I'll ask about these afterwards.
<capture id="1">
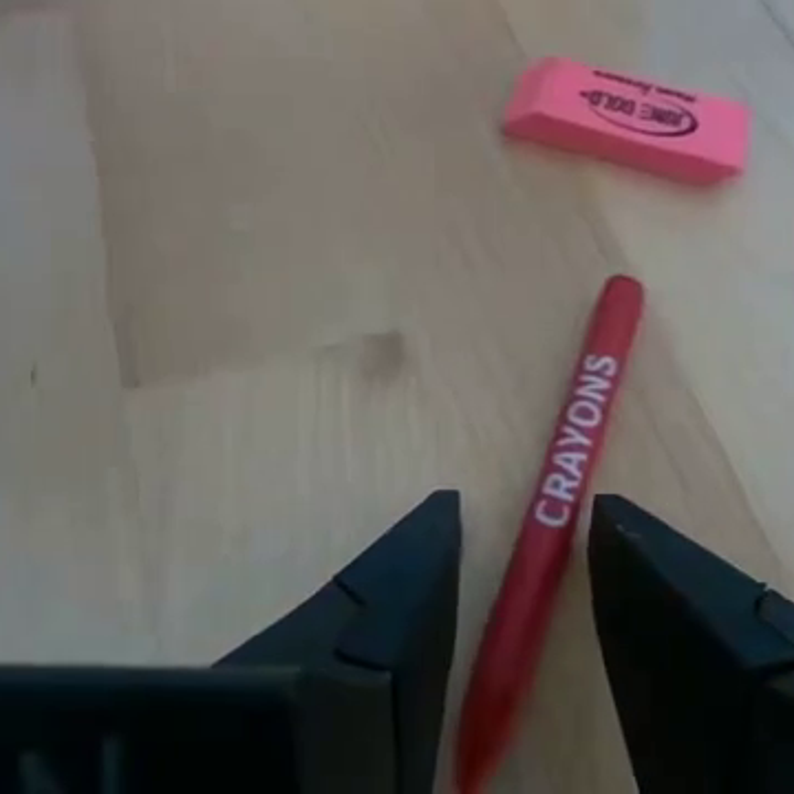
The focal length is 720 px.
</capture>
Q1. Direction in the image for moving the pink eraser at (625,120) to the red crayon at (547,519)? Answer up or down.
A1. down

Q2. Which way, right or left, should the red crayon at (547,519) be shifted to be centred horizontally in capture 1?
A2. left

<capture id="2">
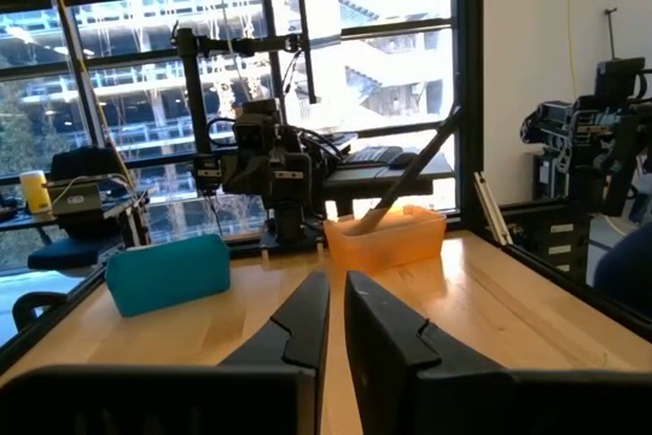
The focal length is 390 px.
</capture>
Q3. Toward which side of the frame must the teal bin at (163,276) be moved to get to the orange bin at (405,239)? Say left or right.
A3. right

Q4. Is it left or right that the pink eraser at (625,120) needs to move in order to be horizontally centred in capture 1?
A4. left

